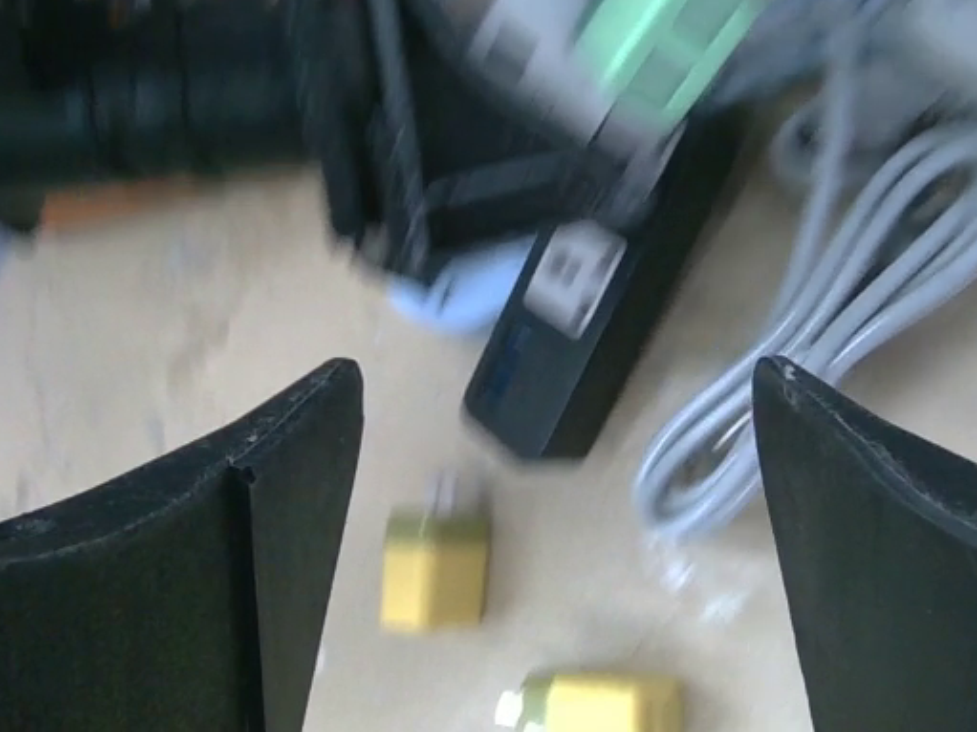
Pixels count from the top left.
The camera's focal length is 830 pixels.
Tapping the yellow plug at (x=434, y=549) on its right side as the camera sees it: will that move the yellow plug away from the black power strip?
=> yes
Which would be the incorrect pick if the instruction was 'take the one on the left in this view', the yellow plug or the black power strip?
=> the black power strip
